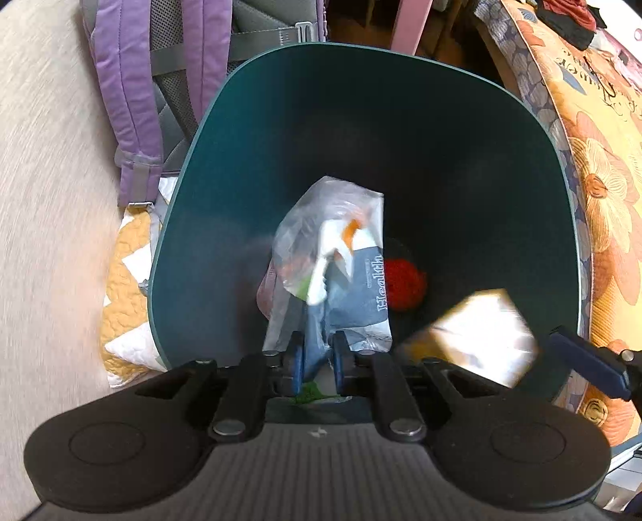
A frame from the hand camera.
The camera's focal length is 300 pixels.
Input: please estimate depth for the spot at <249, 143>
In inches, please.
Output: 7.5in from the camera.
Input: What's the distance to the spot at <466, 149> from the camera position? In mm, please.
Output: 208mm, roughly.
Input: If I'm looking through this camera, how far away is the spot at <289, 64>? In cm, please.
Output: Estimated at 16.8cm.
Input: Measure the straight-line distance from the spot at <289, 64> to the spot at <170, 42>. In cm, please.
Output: About 20.0cm, straight-line.
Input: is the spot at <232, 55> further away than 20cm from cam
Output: yes
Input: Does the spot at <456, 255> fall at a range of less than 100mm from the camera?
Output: no
